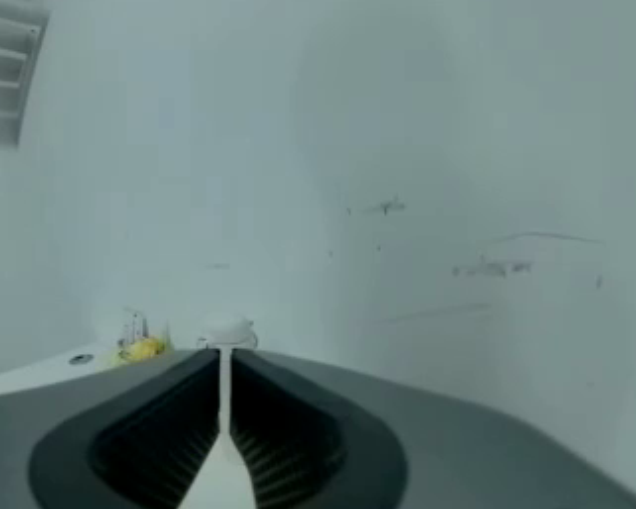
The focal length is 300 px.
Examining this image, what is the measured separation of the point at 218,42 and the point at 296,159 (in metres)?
0.240

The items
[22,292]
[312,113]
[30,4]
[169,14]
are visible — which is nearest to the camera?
[312,113]

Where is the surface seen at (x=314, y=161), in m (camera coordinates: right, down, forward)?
(-0.002, -0.117, 0.372)

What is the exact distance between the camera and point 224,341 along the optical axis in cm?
32.3

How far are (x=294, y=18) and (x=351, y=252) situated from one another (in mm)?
321

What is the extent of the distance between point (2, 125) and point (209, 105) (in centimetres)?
117.1

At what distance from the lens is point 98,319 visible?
653mm

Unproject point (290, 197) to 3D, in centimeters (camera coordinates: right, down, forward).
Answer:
(-3.5, -7.6, 39.3)

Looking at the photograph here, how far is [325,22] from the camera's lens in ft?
1.062

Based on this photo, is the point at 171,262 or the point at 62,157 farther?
the point at 62,157

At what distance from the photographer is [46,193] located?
0.687 m

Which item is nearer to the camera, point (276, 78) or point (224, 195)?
point (276, 78)

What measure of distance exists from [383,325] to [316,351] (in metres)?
0.101

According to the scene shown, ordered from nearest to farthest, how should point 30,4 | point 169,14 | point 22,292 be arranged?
point 169,14 < point 30,4 < point 22,292

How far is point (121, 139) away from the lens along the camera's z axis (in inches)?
19.76

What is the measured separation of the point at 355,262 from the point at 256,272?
0.482 ft

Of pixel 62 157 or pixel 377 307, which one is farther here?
pixel 62 157

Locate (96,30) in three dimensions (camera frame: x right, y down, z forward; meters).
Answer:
(-0.533, -0.569, 0.484)

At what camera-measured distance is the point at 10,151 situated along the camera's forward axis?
0.755m

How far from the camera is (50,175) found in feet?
2.159

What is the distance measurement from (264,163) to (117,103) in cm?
40.9

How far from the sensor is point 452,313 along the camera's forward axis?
34.4 centimetres

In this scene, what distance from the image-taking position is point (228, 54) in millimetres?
380
